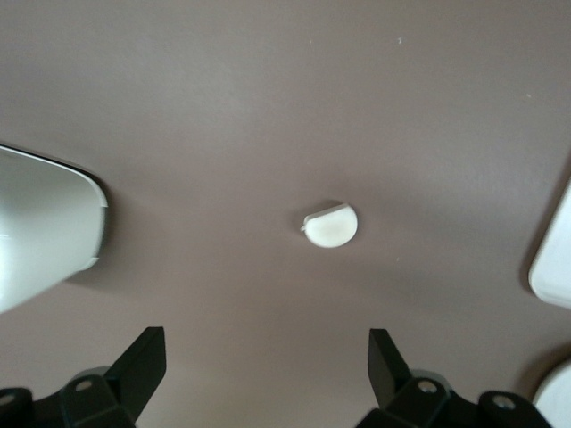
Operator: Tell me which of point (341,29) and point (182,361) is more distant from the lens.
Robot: Point (182,361), it's more distant.
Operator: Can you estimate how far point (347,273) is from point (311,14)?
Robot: About 0.314 m apart.
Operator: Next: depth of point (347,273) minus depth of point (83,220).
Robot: It's 0.065 m farther away.
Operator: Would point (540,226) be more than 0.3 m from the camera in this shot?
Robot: Yep.
